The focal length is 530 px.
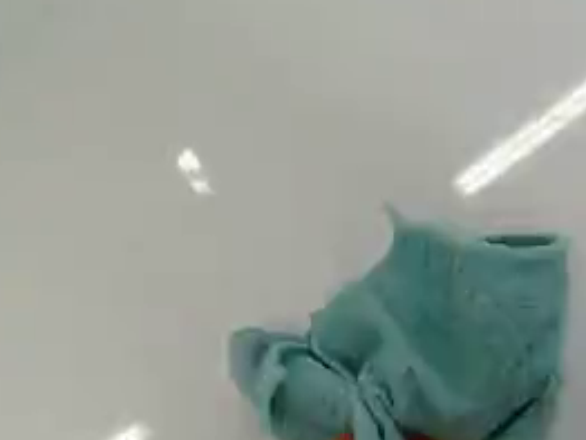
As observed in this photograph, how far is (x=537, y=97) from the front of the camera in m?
0.243

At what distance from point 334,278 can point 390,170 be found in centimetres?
5.6

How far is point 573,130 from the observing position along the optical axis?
0.756ft

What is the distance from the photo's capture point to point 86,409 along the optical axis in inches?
10.28

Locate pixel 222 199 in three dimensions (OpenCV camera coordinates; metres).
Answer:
(-0.033, -0.008, 0.282)

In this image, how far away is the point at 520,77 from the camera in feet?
0.822

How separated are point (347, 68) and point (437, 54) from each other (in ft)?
0.143

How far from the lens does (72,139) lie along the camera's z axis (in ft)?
1.095

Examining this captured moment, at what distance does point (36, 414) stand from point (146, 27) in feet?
0.708

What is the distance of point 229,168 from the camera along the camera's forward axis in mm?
288

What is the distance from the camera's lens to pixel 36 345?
0.287 meters

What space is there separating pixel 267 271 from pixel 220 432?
7.7 cm

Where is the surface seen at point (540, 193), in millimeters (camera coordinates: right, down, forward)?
(105, -12, 224)

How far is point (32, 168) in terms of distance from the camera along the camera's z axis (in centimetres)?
33.6

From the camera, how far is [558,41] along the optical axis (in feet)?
0.824

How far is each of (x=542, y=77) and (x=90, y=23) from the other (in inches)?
10.04

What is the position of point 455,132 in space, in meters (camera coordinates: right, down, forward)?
(0.074, -0.039, 0.251)
